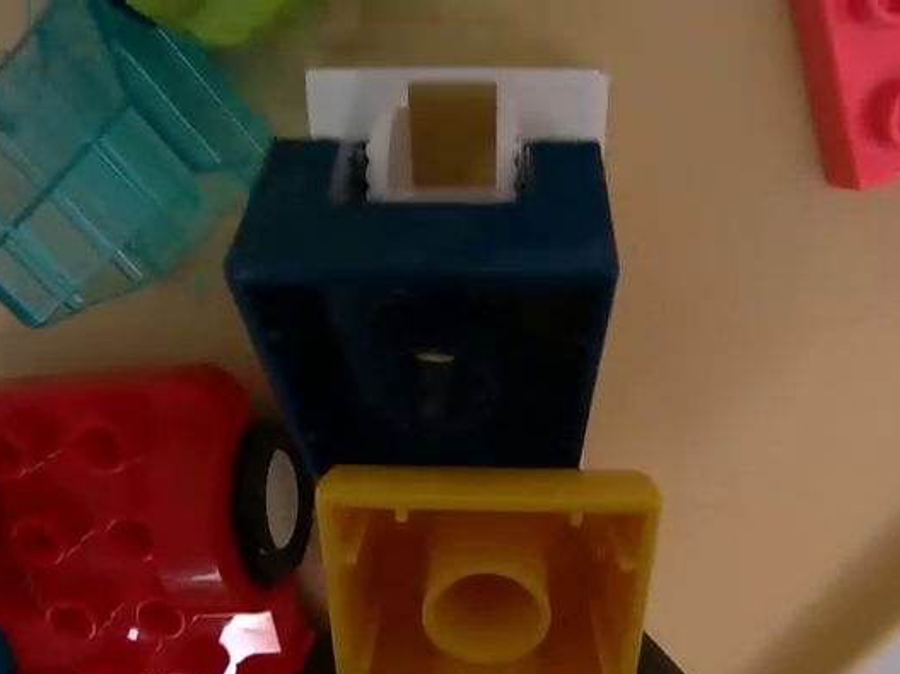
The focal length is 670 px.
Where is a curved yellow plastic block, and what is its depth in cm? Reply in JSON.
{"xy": [489, 587], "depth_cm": 7.1}
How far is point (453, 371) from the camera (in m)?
0.068
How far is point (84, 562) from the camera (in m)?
0.109
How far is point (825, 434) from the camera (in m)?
0.119
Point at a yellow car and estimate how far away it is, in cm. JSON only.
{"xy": [212, 26], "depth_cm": 8.1}
